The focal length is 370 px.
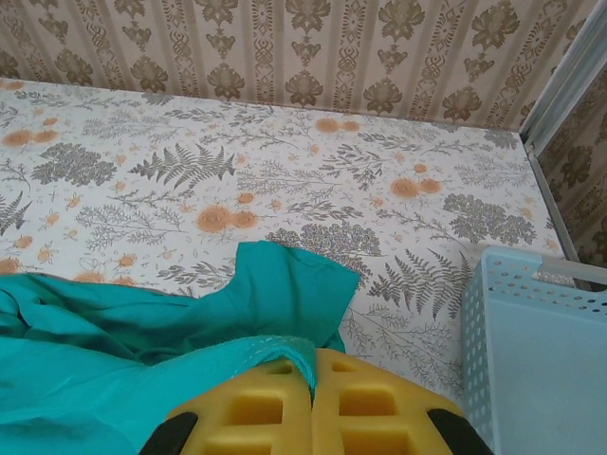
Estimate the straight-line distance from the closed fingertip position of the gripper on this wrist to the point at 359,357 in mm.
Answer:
329

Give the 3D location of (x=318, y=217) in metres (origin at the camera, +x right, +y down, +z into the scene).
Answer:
(0.016, -0.013, 0.514)

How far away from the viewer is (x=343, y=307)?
1.403ft

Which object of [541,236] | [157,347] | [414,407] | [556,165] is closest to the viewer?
[414,407]

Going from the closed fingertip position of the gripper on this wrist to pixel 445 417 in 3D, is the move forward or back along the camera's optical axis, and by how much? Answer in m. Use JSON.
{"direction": "back", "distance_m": 0.032}

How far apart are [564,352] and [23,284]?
598 millimetres

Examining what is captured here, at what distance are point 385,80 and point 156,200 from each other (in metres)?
0.425

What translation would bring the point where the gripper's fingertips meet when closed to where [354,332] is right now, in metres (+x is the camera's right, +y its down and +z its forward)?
(0.053, 0.083, 0.324)

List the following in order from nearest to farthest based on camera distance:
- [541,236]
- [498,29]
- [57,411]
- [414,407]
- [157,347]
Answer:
1. [414,407]
2. [57,411]
3. [157,347]
4. [541,236]
5. [498,29]

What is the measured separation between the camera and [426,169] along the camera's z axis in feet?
1.916

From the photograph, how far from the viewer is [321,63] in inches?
24.55

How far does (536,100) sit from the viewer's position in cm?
63.7

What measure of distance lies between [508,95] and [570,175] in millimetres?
170

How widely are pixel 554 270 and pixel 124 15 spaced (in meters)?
0.707

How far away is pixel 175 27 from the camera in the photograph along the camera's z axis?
23.57 inches

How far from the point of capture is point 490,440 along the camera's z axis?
11.44 inches

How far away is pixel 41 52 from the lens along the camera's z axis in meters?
0.654

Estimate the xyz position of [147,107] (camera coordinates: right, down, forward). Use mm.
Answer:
(-278, -210, 644)

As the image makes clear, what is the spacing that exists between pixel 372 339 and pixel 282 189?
249mm

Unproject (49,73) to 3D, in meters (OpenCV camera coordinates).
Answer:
(-0.480, -0.288, 0.685)

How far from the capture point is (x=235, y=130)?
61.8 centimetres

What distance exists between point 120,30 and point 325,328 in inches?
23.03

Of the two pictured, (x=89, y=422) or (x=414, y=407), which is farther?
(x=89, y=422)

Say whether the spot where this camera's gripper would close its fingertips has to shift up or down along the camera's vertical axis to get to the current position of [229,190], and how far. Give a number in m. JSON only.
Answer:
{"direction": "up", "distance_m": 0.089}

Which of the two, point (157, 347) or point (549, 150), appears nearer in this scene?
point (157, 347)

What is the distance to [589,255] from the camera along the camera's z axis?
523mm

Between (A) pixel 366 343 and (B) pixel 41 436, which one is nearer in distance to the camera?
(B) pixel 41 436
